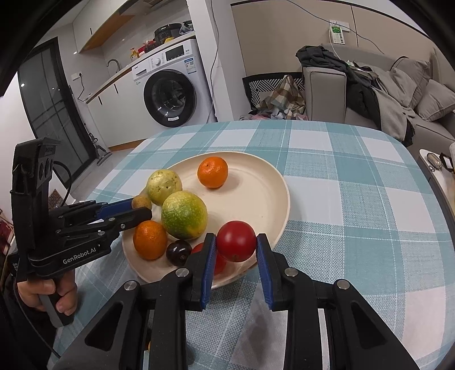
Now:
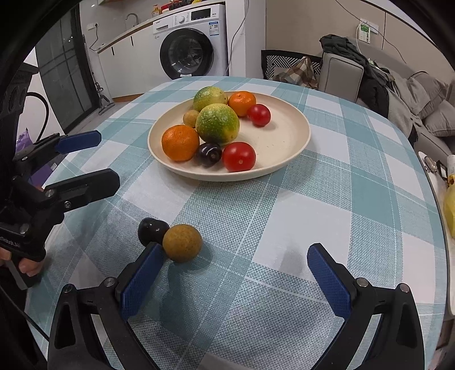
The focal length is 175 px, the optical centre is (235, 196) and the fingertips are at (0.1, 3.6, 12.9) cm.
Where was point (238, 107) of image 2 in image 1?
[207, 180]
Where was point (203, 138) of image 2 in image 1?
[170, 234]
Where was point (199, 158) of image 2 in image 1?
[169, 259]
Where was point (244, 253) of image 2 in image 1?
[222, 355]
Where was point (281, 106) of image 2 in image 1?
[256, 166]
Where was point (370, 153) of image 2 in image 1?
[368, 197]
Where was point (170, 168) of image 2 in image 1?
[143, 276]
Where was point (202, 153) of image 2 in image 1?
[172, 254]
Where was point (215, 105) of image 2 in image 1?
[174, 197]
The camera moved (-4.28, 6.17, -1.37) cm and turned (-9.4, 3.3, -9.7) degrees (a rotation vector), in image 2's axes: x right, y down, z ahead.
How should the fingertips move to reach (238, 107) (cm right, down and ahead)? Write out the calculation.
Same point in image 1: (207, 180)
Lens distortion: too large to triangulate
Estimated depth ~ 21.8 cm
Right of the camera ~ 0.3 cm
Down from the camera ~ -12.3 cm
Offset = (right, down, depth) - fingertips = (0.3, -12.3, 21.8) - (0.1, 3.6, 12.9) = (0.2, -15.9, 8.9) cm
Between the fingers? no
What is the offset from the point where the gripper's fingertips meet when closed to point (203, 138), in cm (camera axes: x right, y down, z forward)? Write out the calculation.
Same point in image 1: (170, 234)
Lens distortion: too large to triangulate
Estimated depth ~ 17.5 cm
Right of the camera ~ -3.4 cm
Down from the camera ~ -6.2 cm
Offset = (right, down, depth) - fingertips = (-3.4, -6.2, 17.5) - (0.1, 3.6, 12.9) = (-3.5, -9.8, 4.6) cm
Between the fingers? no
